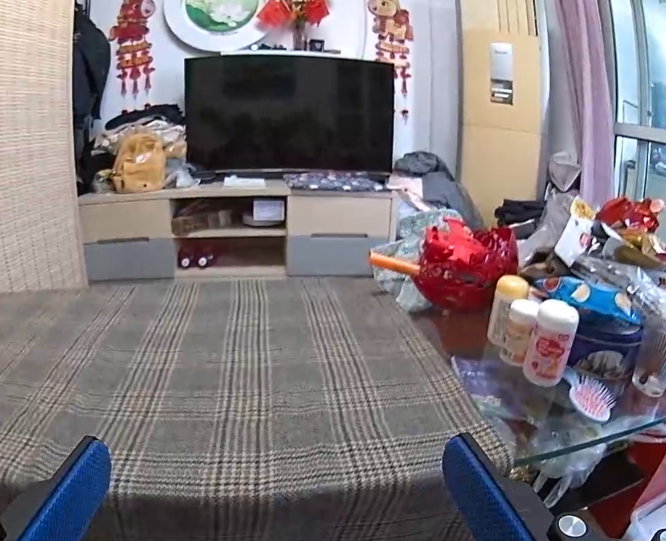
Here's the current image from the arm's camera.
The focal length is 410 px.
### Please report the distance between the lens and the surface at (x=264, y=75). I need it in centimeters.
I'd say 191.0 cm.

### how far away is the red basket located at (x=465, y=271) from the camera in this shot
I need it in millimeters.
Approximately 653 mm.

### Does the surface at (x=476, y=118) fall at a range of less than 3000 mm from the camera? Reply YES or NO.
YES.

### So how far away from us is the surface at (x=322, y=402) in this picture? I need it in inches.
About 16.7 in.

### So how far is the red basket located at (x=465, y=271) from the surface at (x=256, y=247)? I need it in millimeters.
Estimated: 1379 mm.

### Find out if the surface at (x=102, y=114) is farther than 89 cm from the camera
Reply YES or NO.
YES.

